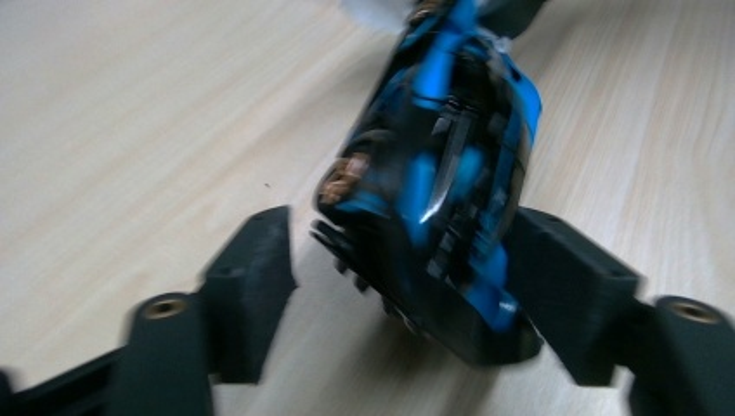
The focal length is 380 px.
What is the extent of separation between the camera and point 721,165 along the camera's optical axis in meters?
0.150

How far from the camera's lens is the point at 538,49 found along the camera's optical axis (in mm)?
212

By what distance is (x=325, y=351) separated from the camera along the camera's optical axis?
0.427 feet

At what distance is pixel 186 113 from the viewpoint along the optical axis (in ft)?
0.739

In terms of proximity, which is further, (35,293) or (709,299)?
(35,293)

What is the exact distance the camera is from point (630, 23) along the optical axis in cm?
21.3

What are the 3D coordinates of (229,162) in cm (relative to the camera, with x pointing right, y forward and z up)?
(-7.0, 19.4, 2.3)

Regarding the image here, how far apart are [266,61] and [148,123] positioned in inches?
3.25

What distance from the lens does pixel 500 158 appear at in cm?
8.8

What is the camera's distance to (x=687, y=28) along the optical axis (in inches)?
7.96

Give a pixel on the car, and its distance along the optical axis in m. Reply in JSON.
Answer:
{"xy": [442, 174], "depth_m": 0.084}

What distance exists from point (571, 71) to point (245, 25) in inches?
8.85

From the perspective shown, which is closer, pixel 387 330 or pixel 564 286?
pixel 564 286

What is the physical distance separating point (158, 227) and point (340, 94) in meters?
0.117

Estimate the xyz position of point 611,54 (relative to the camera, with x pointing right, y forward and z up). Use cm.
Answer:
(13.2, 20.0, 8.2)

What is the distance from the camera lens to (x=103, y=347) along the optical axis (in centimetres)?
14.4

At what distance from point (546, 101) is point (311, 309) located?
15.1 centimetres

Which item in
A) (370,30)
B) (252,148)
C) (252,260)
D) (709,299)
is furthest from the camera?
(370,30)
